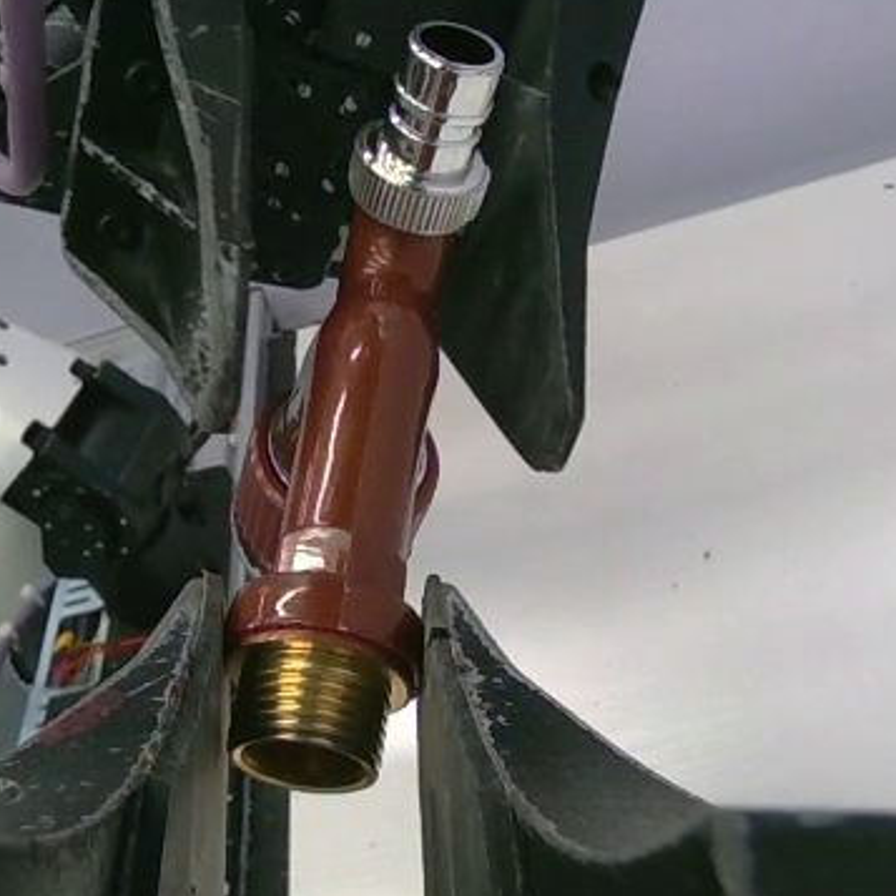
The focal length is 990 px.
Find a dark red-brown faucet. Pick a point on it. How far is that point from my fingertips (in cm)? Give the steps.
Where the fingertips would meet: at (336, 608), depth ≈ 14.9 cm
Dark red-brown faucet: at (342, 468), depth ≈ 14.1 cm
Forward = object depth − fingertip depth = 14.1 − 14.9 = -0.8 cm
Right of the fingertips ≈ 0.1 cm
Down from the fingertips ≈ -2.1 cm
Distance = √(forward² + right² + down²) = √((-0.8)² + 0.1² + (-2.1)²) = 2.2 cm
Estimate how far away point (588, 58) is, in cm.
19.4
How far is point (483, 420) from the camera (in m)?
0.604
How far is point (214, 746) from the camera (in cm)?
9.1
